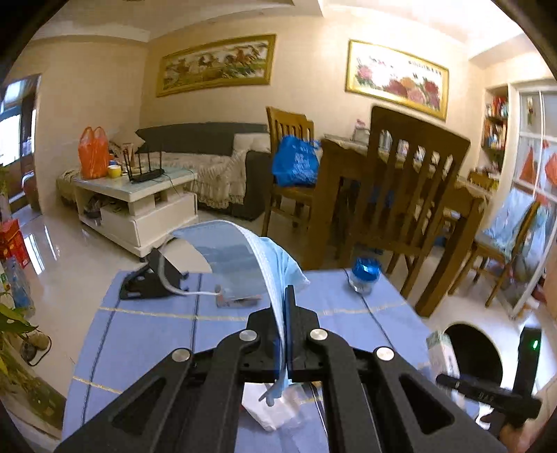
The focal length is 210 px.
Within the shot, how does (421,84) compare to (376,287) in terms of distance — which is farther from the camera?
(421,84)

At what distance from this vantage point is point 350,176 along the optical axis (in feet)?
2.599

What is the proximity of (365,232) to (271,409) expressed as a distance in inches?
30.51

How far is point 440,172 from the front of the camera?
60.8 centimetres

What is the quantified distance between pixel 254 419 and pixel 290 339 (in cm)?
21.2

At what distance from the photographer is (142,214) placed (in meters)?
1.075

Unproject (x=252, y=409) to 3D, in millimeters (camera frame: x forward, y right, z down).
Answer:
(181, -30, 188)

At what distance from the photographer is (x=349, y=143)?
0.731 metres

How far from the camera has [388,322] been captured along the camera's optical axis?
355 millimetres

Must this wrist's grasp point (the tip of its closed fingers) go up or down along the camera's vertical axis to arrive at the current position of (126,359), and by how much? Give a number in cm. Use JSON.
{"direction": "down", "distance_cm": 14.0}

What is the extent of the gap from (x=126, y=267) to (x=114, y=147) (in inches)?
95.84

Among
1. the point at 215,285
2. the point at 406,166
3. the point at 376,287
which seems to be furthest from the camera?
the point at 406,166

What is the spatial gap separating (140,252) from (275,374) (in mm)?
1317

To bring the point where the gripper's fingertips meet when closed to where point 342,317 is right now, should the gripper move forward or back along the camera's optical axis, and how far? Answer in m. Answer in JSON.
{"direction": "forward", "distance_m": 0.232}

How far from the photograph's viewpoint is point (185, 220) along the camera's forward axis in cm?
143.0

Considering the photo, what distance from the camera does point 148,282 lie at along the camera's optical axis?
14.20 inches

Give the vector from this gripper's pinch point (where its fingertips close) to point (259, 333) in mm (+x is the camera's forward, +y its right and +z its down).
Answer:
(-48, -8, 4)

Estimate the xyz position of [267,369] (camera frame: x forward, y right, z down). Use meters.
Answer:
(0.063, -0.004, 0.044)

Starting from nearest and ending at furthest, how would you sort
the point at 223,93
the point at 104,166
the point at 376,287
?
the point at 376,287
the point at 104,166
the point at 223,93

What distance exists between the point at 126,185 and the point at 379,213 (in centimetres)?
135.1

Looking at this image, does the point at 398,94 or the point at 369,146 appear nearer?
the point at 369,146

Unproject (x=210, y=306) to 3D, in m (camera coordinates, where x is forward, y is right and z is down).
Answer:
(0.350, -0.122, 0.116)

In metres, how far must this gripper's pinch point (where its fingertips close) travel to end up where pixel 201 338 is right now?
0.230

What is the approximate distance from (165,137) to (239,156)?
5.446 feet

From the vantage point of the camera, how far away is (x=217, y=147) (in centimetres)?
214.9

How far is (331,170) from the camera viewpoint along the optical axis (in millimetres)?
808
